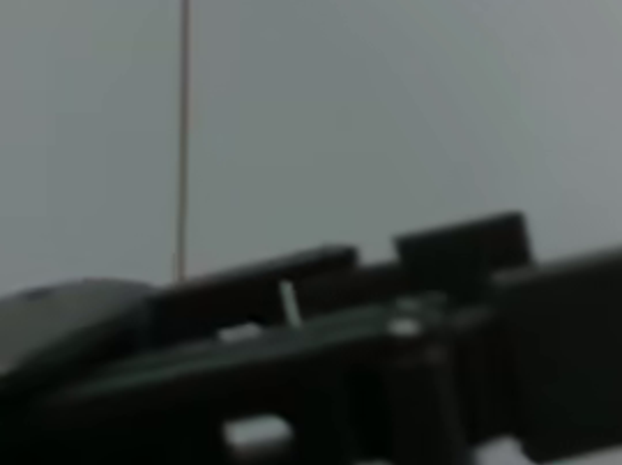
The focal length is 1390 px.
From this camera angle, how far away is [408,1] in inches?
22.10

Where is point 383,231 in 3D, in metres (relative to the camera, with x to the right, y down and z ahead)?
(0.028, 0.000, 0.548)

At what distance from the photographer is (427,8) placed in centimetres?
55.7

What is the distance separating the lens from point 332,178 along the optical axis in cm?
56.2

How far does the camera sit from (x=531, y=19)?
0.537 meters

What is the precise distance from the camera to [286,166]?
57.2cm

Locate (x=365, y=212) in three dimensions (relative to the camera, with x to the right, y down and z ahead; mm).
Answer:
(21, -8, 552)

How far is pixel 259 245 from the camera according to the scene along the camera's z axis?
57.0 centimetres

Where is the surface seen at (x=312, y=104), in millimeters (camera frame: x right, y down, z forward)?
(1, -53, 572)

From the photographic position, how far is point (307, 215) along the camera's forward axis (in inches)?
22.18

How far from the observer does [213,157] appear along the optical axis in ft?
1.930

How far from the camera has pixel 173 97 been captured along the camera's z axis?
603 millimetres
